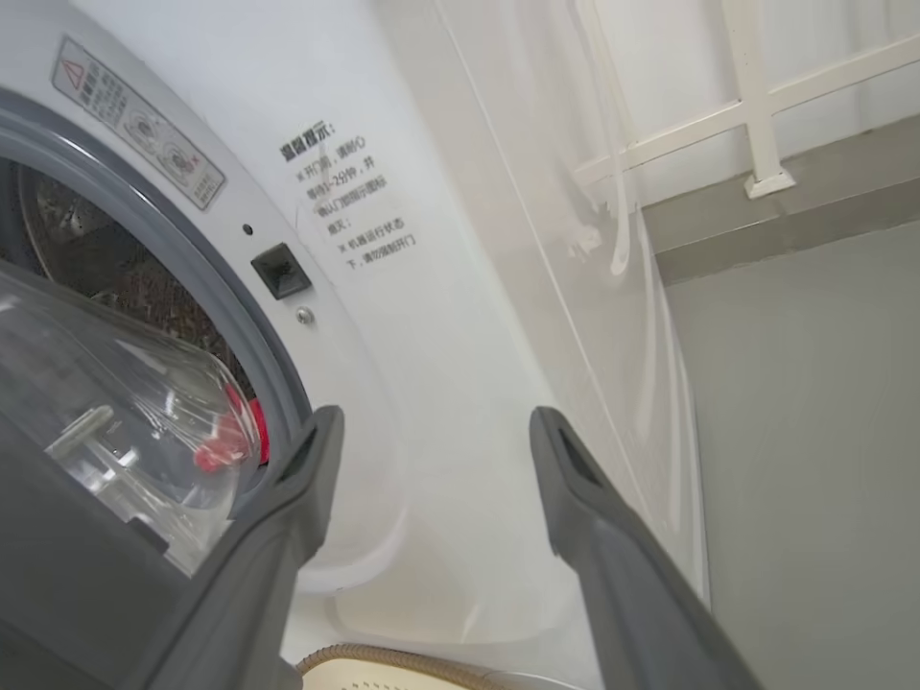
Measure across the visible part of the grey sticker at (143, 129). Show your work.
True size: about 8.2 cm
Opposite edges: (57, 57), (217, 191)
Size in the image = sqrt((217 - 57)^2 + (191 - 57)^2) = 209 px
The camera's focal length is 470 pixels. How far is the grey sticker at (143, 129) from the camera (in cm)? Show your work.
Depth = focal length * true size / size in the image = 470 * 8.2 / 209 = 18.4 cm
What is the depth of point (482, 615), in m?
0.32
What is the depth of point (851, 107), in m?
0.87
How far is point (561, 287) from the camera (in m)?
0.21
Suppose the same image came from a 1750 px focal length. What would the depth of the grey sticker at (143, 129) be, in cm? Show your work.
Depth = focal length * true size / size in the image = 1750 * 8.2 / 209 = 68.7 cm
